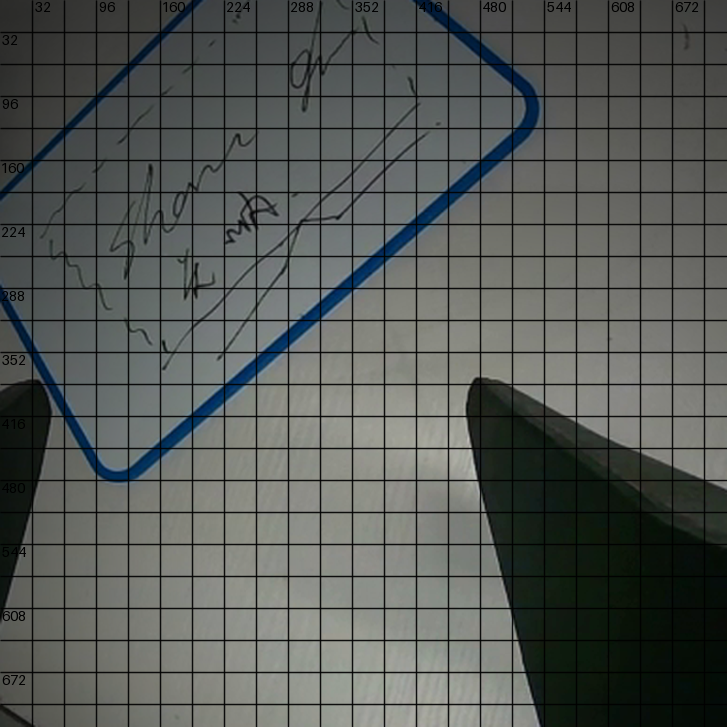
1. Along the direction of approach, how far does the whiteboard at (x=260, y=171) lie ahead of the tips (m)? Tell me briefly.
Looks like 0.230 metres.
